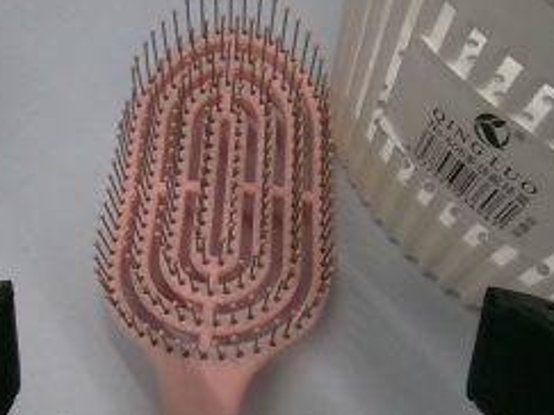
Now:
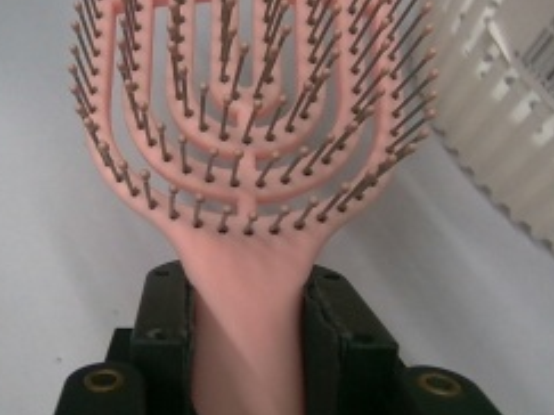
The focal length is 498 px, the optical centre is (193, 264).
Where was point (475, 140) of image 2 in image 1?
[393, 215]
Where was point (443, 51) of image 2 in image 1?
[351, 134]
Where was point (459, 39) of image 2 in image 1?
[361, 127]
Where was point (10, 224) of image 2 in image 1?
out of view
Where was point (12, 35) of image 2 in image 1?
out of view
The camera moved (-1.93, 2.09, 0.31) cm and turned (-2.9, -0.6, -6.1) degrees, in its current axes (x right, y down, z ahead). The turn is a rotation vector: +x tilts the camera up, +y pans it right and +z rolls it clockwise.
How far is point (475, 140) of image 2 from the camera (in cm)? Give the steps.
In image 1: (393, 215)
Lens distortion: small
Without the rotation = (393, 215) rotated by (2.9, 0.6, 6.1) degrees = (406, 211)
Shift in y = 211 - 140 = 71 px
Pixels from centre = 211 - 264 = -53 px
Depth = (focal length · move down - pixels from centre · move ahead) / shift = (498 · 2.09 - (-53) · 0.31) / 71 = (1040.82 - (-16.43)) / 71 = 1057.25 / 71 = 14.9 cm
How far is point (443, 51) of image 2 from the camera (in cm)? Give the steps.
In image 1: (351, 134)
Lens distortion: small
Without the rotation = (351, 134) rotated by (2.9, 0.6, 6.1) degrees = (374, 124)
Shift in y = 124 - 51 = 73 px
Pixels from centre = 124 - 264 = -140 px
Depth = (focal length · move down - pixels from centre · move ahead) / shift = (498 · 2.09 - (-140) · 0.31) / 73 = (1040.82 - (-43.4)) / 73 = 1084.22 / 73 = 14.9 cm
